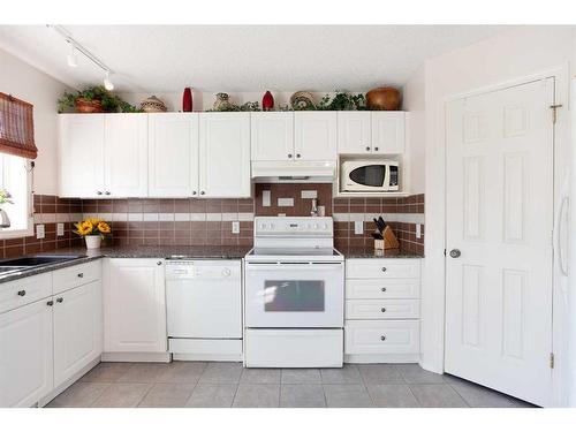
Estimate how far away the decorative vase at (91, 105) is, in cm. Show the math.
Endpoints: (75, 105), (102, 105)
Actual size: about 23.6 cm
Size in pixels = 102 - 75 = 27 px
Focal length: about 290 px
Depth = focal length * actual size / size in pixels = 290 * 23.6 / 27 = 253.5 cm
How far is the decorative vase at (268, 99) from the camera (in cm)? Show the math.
Endpoints: (268, 90), (268, 111)
Actual size: about 18.4 cm
Size in pixels = 111 - 90 = 21 px
Depth = focal length * actual size / size in pixels = 290 * 18.4 / 21 = 254.1 cm
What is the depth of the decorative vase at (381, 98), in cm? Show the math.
Endpoints: (365, 98), (402, 98)
Actual size: about 32.3 cm
Size in pixels = 402 - 365 = 37 px
Depth = focal length * actual size / size in pixels = 290 * 32.3 / 37 = 253.2 cm
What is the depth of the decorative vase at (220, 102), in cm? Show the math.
Endpoints: (221, 92), (221, 110)
Actual size: about 16.8 cm
Size in pixels = 110 - 92 = 18 px
Depth = focal length * actual size / size in pixels = 290 * 16.8 / 18 = 270.7 cm
